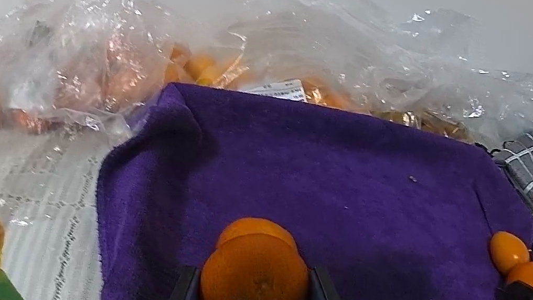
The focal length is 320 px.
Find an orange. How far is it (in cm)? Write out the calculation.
Position in the image: (255, 287)
Edges: (200, 287), (307, 287)
Apparent size = 307 - 200 = 107 px
True size ≈ 3.7 cm
Depth = focal length · true size / apparent size = 320 · 3.7 / 107 = 11.1 cm
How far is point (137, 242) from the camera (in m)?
0.127
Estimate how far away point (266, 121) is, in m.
0.245
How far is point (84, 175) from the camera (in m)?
0.193
